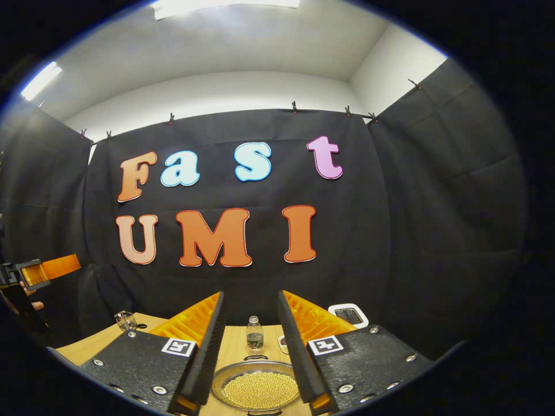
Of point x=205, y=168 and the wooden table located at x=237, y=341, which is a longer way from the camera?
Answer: point x=205, y=168
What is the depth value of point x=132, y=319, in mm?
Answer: ~510 millimeters
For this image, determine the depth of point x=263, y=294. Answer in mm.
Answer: ~767 millimeters
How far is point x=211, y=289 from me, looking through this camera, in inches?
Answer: ~28.8 inches
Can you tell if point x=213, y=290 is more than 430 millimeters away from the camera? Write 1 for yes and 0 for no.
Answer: 1
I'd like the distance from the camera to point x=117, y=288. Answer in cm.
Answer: ~61.1 centimeters
